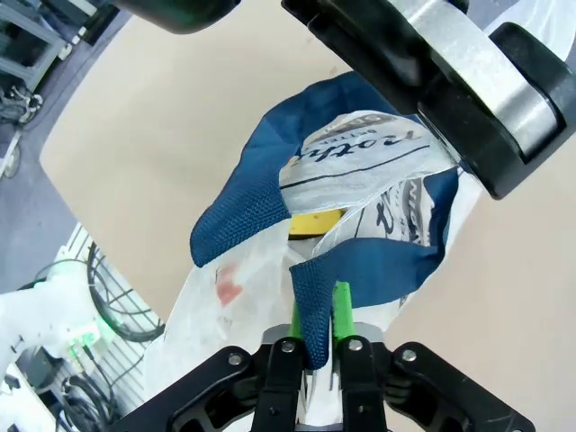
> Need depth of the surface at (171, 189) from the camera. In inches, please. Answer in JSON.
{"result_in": 17.2}
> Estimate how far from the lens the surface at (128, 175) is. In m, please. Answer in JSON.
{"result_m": 0.451}
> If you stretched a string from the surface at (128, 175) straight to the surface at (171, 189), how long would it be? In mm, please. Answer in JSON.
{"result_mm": 85}
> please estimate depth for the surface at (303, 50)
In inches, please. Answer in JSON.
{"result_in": 16.7}
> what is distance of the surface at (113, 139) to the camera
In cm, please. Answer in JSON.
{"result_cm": 46.3}
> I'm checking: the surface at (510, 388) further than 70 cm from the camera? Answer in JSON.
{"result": false}
